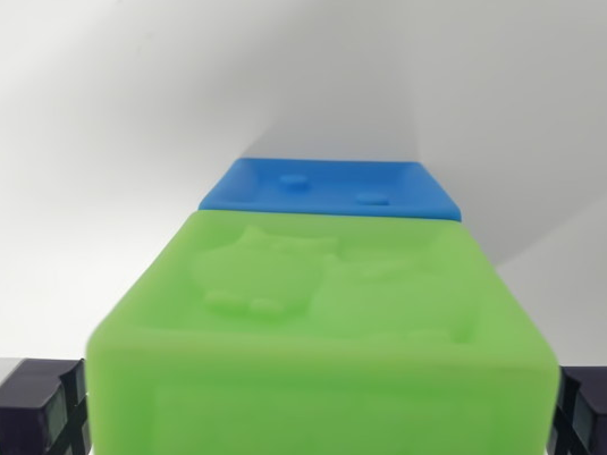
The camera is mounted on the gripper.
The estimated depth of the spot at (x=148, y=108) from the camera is 16.3cm.
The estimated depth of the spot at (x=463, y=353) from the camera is 7.2cm.
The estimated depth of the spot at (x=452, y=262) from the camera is 9.6cm.
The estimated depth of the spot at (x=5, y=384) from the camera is 10.5cm.
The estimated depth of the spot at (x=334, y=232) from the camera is 10.6cm.
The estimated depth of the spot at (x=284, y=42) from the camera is 15.5cm.
